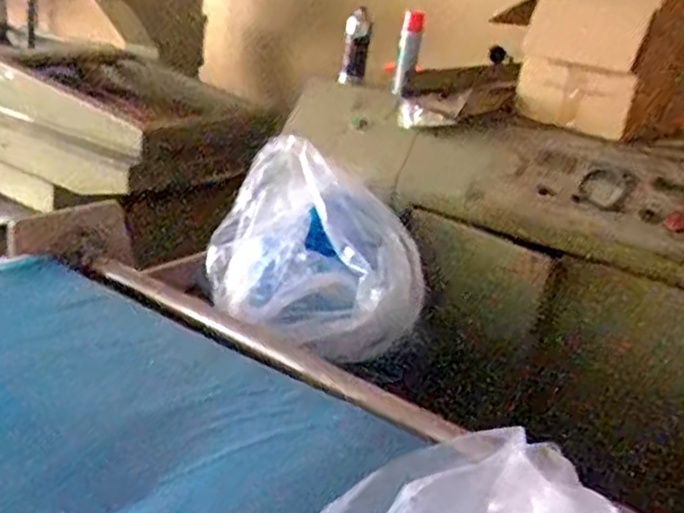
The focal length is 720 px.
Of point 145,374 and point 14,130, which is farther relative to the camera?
point 14,130

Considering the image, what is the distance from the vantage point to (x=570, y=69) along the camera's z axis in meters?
1.580

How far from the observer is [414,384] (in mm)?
1493

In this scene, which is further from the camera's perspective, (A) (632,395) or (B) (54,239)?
(A) (632,395)

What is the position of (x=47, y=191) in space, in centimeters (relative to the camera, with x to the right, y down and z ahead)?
(-92.6, -20.5, 222.1)

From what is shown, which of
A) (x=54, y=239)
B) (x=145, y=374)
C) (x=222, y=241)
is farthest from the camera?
(x=222, y=241)

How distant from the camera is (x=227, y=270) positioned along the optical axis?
153.5cm

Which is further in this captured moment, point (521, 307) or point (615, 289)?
point (521, 307)

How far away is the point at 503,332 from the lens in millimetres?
1629

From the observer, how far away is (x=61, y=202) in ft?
7.358

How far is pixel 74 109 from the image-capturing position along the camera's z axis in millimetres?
2068

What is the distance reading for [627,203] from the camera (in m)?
1.562

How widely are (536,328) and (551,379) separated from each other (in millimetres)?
143

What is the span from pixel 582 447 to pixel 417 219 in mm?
691

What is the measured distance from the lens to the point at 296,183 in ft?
5.007

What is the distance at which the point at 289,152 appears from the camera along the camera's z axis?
1.550 meters

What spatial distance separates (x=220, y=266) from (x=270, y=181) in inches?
8.88

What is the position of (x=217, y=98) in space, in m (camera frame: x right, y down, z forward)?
(-0.421, -0.535, 2.412)

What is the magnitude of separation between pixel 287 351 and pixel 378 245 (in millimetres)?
401

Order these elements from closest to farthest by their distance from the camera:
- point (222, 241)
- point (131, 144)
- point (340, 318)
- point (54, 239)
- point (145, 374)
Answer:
point (145, 374), point (54, 239), point (340, 318), point (222, 241), point (131, 144)

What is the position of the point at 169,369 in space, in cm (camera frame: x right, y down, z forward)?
(-23.8, 15.6, 97.9)

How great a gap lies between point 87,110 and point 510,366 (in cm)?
137.0

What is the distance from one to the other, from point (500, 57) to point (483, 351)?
130.5cm
